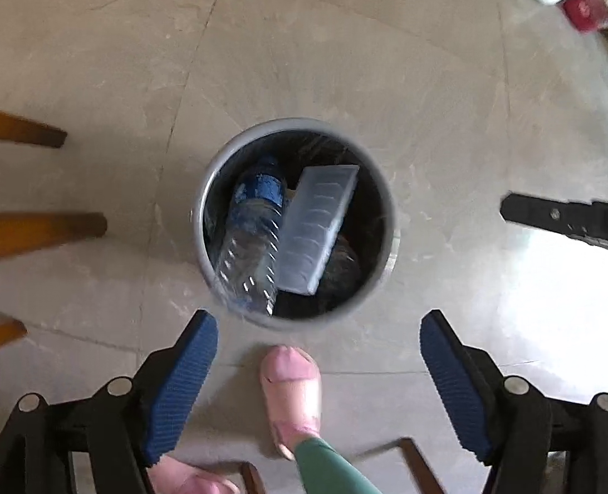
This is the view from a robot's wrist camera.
1. So how far away from us is the spot at pixel (410, 316) in this picture? Report lengths in m. Number only.
0.677
2. Find the depth of the spot at pixel (81, 351). Report lengths in m. Number only.
0.518
3. Could you estimate how far the spot at pixel (549, 339) is from the camera? Report lengths in m. Number only.
0.814
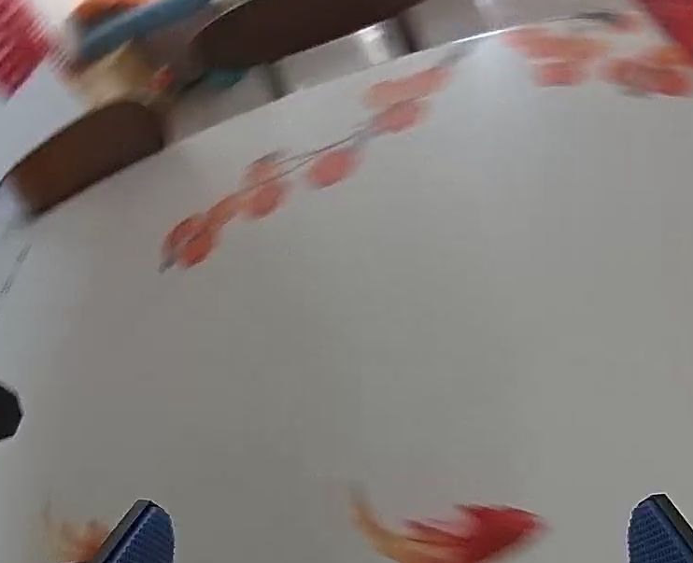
4. So how far away from us is the spot at pixel (431, 429) in this picture? Report lengths in m. Number only.
0.366
5. Find the depth of the spot at pixel (288, 270). Report lengths in m. Number only.
0.532
6. Could you estimate how far the spot at pixel (481, 296) is from the camera? Report lengths in m. Number only.
0.420
